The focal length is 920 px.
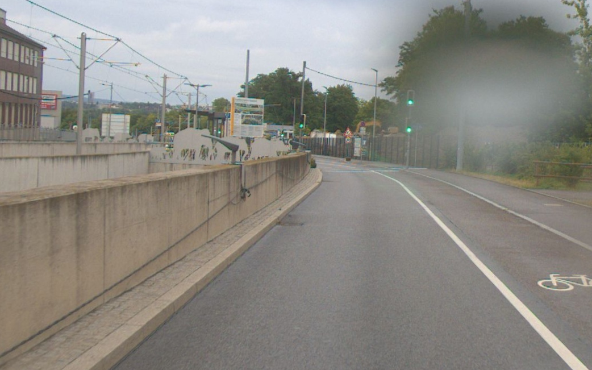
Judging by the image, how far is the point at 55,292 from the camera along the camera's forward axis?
670 cm

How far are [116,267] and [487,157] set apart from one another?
4559 cm

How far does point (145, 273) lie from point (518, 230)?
29.4 feet

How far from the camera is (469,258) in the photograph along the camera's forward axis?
12369 mm

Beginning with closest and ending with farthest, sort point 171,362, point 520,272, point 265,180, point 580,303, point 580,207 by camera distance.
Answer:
point 171,362
point 580,303
point 520,272
point 265,180
point 580,207

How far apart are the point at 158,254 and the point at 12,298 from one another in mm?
4020

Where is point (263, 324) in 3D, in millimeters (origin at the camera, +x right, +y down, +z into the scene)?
(-263, 1120, 7889)

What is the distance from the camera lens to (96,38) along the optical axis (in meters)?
55.6

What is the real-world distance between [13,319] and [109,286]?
7.15ft

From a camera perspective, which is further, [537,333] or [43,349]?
[537,333]

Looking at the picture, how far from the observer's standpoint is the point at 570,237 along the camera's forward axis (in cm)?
1488

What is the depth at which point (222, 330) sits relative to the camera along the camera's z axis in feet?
25.0

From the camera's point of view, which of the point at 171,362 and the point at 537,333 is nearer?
the point at 171,362

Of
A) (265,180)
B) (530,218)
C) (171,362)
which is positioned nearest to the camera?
(171,362)

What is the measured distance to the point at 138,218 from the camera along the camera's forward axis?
29.5 feet

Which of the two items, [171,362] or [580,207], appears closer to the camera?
[171,362]

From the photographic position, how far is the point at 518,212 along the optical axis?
20.3 meters

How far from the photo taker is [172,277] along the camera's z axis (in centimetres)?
958

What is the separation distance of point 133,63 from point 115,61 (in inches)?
41.1

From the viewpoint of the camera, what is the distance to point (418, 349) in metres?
6.82

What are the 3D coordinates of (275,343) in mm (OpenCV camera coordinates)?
(-149, 1152, 7149)

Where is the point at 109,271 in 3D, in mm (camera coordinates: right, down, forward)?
(-1570, 691, 8028)

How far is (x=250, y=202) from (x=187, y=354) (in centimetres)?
1087
